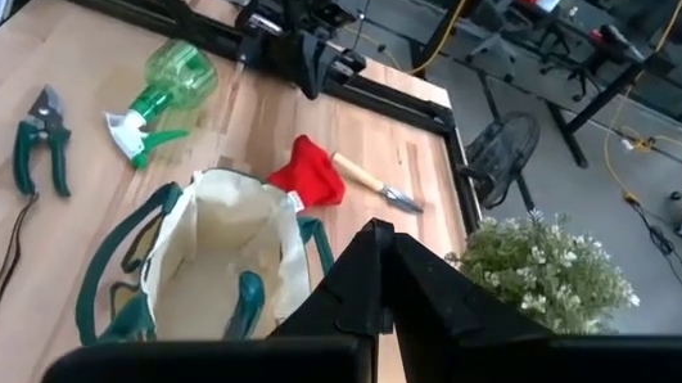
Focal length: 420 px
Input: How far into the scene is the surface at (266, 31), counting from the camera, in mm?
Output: 507 mm
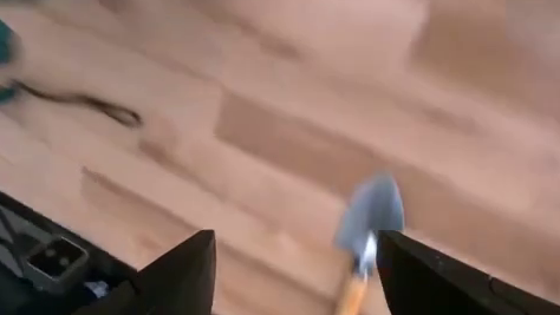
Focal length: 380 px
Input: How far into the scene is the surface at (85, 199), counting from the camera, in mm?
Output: 373 mm
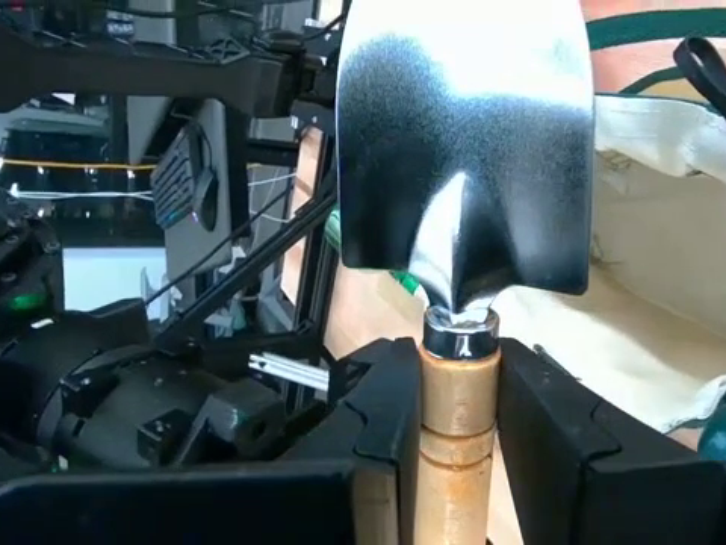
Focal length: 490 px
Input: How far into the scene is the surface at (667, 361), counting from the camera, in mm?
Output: 296 mm
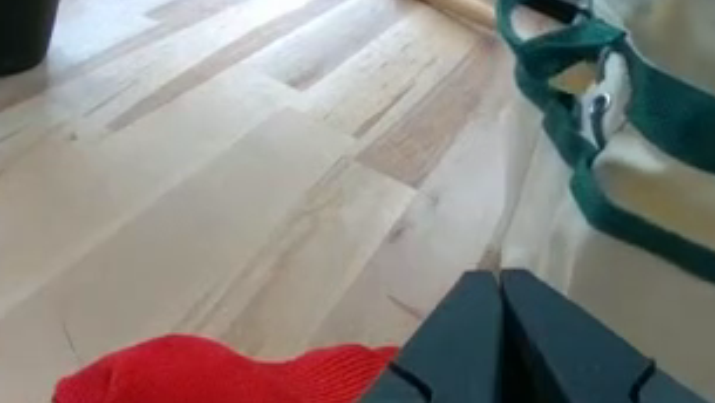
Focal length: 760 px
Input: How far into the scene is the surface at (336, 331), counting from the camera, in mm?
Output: 310 mm
